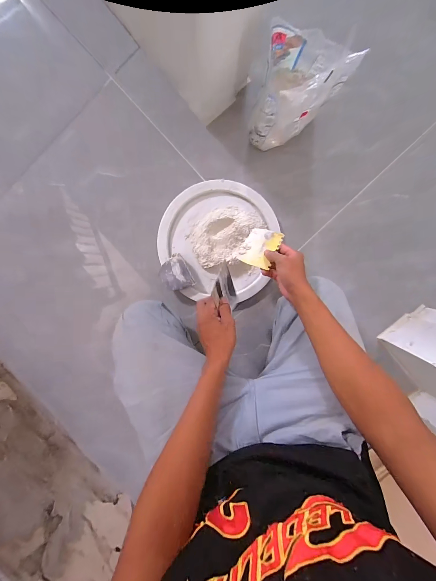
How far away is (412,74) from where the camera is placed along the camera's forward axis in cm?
58.5

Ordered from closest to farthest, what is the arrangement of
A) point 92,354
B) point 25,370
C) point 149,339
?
point 149,339, point 25,370, point 92,354

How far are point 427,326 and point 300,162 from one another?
50.1 centimetres

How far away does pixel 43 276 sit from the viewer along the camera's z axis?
679mm

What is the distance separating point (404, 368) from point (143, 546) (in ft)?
2.295

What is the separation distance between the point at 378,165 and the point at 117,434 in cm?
113.3

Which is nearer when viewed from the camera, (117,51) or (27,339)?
(117,51)

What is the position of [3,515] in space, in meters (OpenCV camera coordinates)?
(-0.418, 0.439, 0.487)

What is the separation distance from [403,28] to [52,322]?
1.120 metres

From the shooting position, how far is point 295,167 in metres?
0.625

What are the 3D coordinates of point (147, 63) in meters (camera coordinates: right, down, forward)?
(-0.158, -0.508, 0.558)

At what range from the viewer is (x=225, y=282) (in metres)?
0.518

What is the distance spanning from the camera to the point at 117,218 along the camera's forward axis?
650mm

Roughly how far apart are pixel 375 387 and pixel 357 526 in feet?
0.548

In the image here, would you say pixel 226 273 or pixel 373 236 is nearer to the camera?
pixel 226 273

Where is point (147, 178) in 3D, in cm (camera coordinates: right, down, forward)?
(-18.0, -28.5, 63.5)

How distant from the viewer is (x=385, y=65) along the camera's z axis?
0.614m

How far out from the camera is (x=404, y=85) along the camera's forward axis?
603 mm

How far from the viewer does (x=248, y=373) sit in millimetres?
671

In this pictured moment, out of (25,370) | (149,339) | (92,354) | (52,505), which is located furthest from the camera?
(92,354)

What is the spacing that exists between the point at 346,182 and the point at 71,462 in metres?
1.090

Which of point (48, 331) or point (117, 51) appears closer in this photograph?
point (117, 51)

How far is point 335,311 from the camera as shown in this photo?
51.8 cm
